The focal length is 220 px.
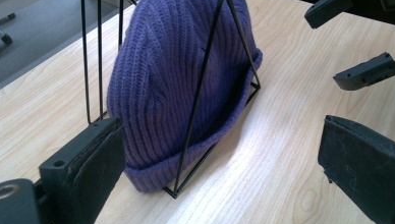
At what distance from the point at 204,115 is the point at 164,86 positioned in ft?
0.31

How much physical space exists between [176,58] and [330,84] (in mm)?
257

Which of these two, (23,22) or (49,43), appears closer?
(49,43)

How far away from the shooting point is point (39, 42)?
4.577ft

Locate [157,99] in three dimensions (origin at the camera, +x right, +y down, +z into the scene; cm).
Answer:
(-2.8, -0.9, 15.6)

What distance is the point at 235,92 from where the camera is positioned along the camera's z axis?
0.891 feet

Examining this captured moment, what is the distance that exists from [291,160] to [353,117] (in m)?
0.11

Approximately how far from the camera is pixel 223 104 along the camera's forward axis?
10.69 inches

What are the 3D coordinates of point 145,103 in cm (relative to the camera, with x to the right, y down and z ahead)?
(-3.6, -0.6, 15.0)

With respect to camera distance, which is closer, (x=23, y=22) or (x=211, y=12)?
(x=211, y=12)

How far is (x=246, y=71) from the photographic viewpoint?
0.875 feet

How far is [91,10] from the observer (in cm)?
156.4

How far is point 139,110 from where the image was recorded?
0.503ft

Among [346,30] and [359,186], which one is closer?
[359,186]

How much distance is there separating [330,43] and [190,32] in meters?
0.32

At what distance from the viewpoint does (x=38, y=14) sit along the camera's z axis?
1594mm

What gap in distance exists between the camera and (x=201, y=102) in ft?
0.72

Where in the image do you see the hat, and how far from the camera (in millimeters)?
(179, 88), 179 millimeters
